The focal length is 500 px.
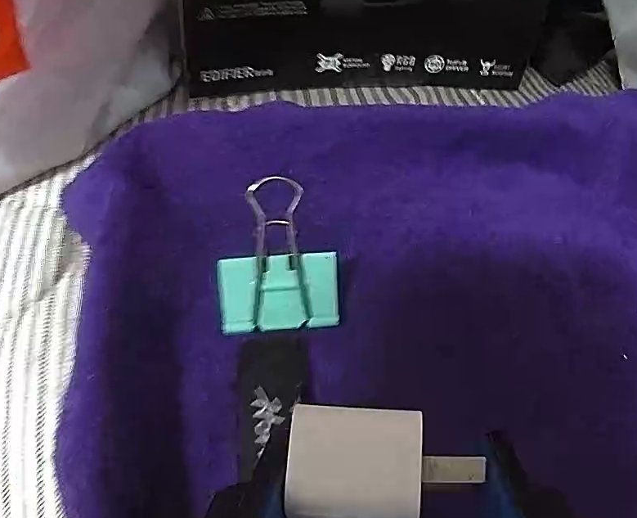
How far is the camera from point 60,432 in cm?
12.6

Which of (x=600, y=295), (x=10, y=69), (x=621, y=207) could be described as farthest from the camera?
(x=621, y=207)

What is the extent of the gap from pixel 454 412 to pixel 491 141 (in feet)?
0.429

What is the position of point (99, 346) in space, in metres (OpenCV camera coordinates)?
(-0.068, 0.025, 0.143)

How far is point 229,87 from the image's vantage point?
0.899ft

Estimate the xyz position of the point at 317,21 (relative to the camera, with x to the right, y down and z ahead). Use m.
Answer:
(-0.004, -0.128, 0.250)

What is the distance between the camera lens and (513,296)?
0.636ft

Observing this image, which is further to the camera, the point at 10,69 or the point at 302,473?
the point at 10,69

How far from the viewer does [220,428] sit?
0.518ft

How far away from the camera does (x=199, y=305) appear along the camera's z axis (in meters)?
0.186

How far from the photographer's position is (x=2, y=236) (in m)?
0.215

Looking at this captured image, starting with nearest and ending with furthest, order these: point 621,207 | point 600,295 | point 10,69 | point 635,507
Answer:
point 635,507, point 10,69, point 600,295, point 621,207

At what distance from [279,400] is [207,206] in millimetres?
91

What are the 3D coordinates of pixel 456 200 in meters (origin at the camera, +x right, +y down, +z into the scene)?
(0.063, -0.028, 0.224)

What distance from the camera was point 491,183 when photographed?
23.0cm

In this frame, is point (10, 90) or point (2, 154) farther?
point (2, 154)

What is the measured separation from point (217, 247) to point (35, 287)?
0.087 metres

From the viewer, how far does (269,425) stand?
0.148m

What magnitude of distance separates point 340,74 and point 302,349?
0.580 feet

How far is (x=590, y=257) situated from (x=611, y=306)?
2.7cm

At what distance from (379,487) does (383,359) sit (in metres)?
0.084

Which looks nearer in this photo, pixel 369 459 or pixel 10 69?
pixel 369 459

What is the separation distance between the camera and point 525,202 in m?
0.226
